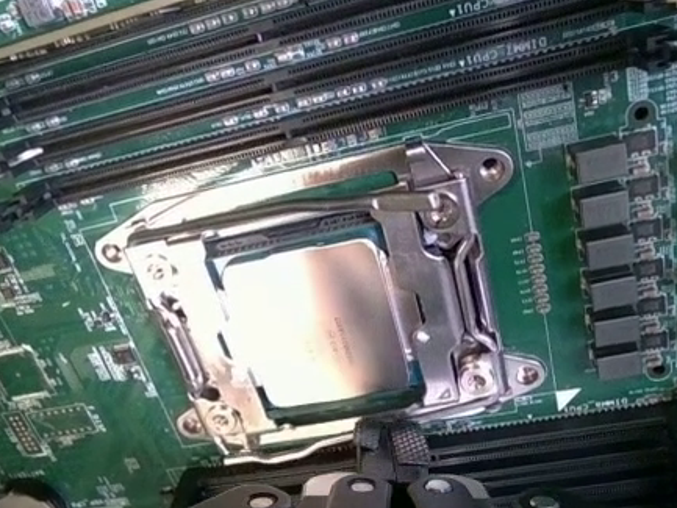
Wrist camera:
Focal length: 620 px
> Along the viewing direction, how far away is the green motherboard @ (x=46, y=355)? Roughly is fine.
~17 cm.
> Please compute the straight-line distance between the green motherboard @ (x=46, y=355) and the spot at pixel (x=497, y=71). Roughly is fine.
~14 cm.
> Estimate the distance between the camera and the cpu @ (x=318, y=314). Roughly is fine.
~15 cm.
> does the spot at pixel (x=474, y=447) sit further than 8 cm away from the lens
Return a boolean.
True
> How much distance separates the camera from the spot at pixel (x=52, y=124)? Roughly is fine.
~14 cm.
